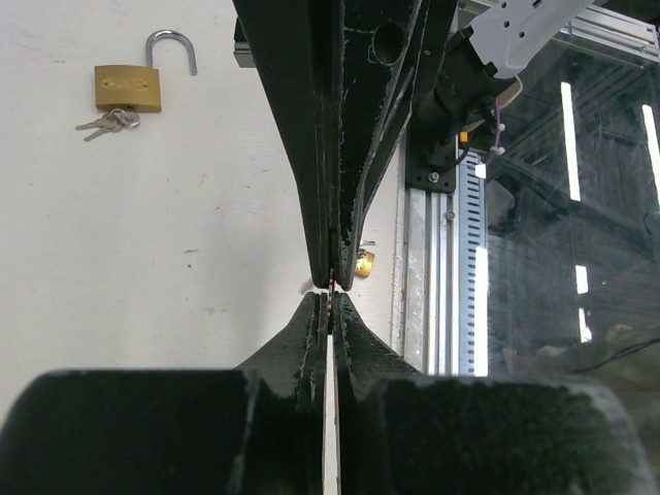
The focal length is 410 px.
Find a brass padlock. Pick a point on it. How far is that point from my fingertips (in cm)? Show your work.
Where the fingertips would meet: at (330, 300), depth ≈ 14.9 cm
Brass padlock: at (367, 267), depth ≈ 47.0 cm
Forward = object depth - fingertip depth = 47.0 - 14.9 = 32.1 cm
Right of the fingertips ≈ 4.3 cm
Down from the fingertips ≈ 0.1 cm
Distance = √(forward² + right² + down²) = √(32.1² + 4.3² + 0.1²) = 32.4 cm
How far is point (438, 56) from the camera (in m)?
0.138
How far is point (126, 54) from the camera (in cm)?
47.4
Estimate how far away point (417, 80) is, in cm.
14.6
